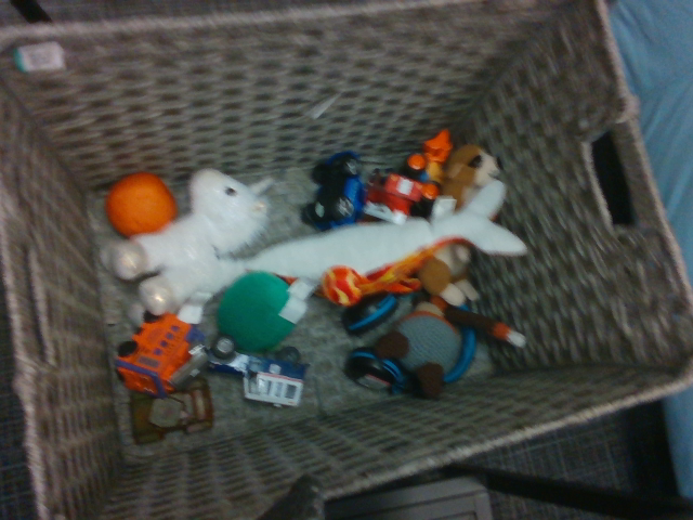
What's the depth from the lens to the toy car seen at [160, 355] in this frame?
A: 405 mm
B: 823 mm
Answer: B
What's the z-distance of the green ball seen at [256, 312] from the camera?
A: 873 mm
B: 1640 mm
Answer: A
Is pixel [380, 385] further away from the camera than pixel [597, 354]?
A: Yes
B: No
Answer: A
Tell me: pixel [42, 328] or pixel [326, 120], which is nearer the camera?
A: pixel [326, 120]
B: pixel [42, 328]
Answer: B
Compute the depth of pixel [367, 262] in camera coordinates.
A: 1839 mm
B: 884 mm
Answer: B
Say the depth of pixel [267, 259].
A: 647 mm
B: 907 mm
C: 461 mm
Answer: B
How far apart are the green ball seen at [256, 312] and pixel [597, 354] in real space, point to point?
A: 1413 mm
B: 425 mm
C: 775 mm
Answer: B
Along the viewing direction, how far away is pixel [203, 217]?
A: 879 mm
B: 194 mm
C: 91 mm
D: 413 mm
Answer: A
